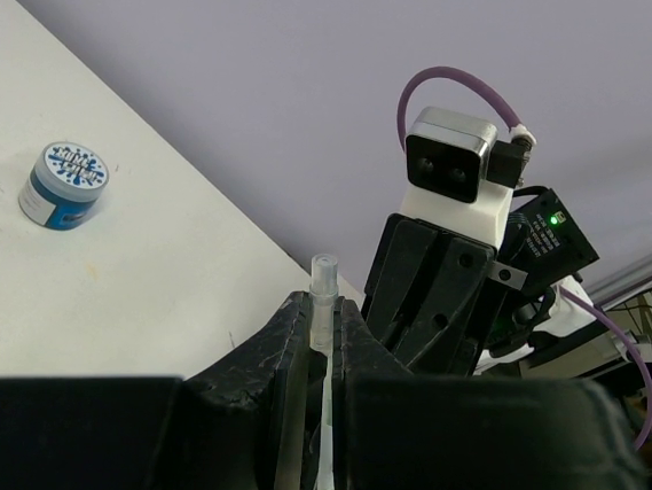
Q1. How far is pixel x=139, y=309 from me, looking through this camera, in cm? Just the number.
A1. 49.9

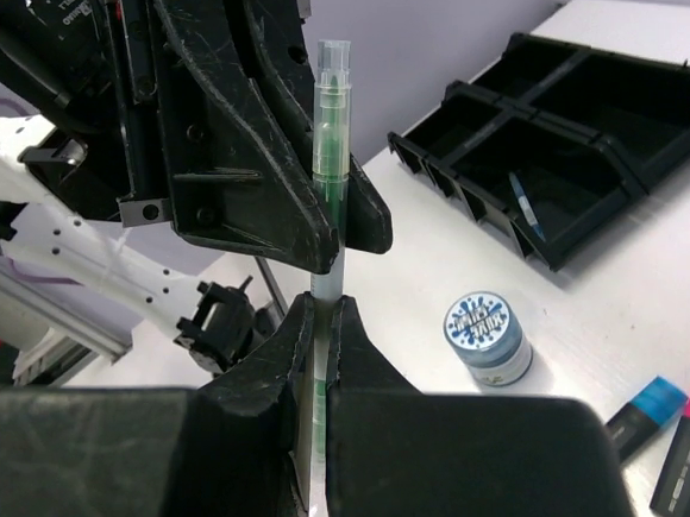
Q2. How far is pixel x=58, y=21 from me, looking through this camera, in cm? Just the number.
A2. 18.3

